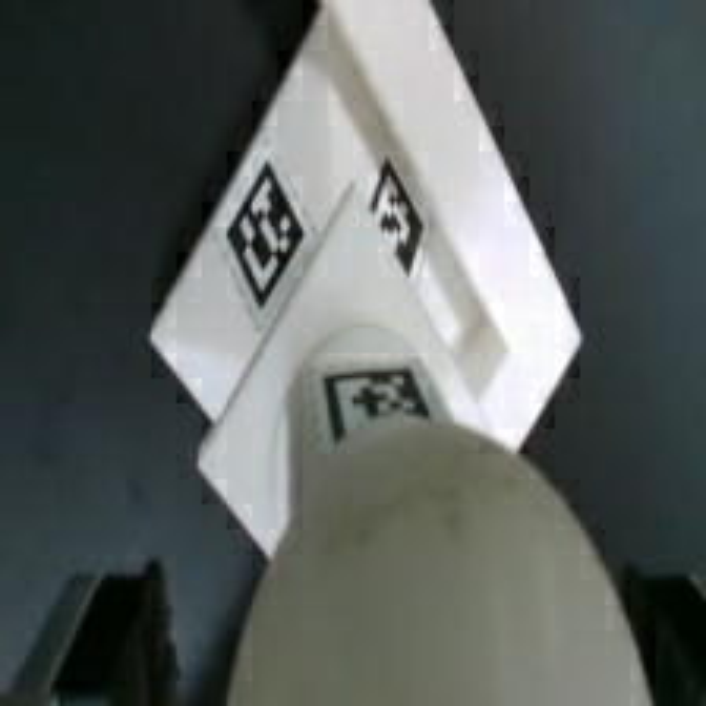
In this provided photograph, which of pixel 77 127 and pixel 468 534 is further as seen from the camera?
pixel 77 127

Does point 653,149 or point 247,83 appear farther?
point 653,149

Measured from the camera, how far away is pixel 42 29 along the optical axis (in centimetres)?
15.2

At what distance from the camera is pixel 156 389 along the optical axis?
182 mm

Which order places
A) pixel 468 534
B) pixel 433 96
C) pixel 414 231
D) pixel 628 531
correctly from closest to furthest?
pixel 468 534, pixel 433 96, pixel 414 231, pixel 628 531

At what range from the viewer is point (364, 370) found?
111 millimetres

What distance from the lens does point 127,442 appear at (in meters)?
0.184

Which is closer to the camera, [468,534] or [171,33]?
[468,534]

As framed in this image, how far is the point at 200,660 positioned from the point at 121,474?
5.7 centimetres

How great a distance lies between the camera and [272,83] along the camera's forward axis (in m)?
0.168

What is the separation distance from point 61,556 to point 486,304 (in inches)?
6.51

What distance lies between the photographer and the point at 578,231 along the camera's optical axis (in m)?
0.201

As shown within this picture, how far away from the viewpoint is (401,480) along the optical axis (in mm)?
62

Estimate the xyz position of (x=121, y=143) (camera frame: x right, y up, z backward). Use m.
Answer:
(-0.077, 0.037, -0.163)

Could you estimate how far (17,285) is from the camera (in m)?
0.166

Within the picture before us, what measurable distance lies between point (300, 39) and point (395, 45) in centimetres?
3.9

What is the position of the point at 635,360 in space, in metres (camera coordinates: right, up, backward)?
(0.121, -0.003, -0.218)

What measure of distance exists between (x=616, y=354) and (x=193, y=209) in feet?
0.577

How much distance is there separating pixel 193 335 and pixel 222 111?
4.3 centimetres

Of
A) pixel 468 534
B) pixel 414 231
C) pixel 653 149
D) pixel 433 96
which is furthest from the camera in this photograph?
pixel 653 149

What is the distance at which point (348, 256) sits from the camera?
0.120 metres

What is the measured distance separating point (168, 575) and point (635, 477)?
0.680ft

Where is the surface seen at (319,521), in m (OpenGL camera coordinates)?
(-0.005, -0.013, -0.065)
